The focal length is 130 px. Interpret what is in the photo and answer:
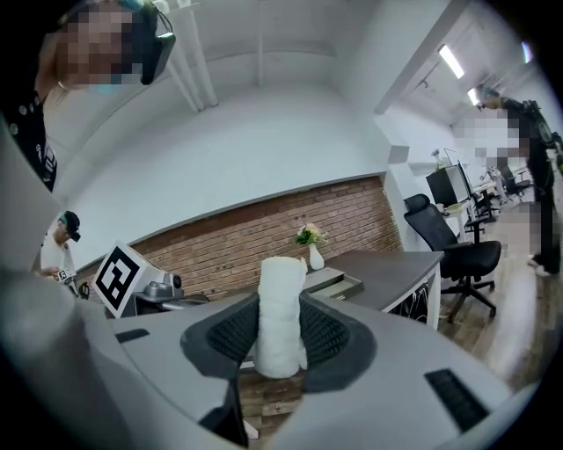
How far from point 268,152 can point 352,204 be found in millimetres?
854

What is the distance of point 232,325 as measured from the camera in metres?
0.068

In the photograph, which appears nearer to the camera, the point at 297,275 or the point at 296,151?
the point at 297,275

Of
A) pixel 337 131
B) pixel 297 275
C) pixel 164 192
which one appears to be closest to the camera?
pixel 297 275

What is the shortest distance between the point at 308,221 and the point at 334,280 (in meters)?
0.621

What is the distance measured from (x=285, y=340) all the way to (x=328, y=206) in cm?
111.7

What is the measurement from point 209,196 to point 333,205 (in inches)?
39.95

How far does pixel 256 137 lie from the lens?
100.8 cm

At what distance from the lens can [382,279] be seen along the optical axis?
0.418 meters

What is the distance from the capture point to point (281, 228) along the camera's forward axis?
105.4 centimetres

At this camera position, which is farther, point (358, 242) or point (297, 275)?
point (358, 242)

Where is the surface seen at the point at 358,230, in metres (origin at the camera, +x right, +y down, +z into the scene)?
(0.675, 0.032, 1.087)

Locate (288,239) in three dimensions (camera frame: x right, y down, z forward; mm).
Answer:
(52, 98, 1046)

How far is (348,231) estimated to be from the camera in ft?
3.546

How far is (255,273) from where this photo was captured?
3.269 ft

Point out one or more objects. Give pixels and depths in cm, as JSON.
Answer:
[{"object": "roll", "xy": [282, 286], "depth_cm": 9.9}]

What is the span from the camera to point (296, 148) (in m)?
1.021

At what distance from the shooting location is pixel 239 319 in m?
0.075
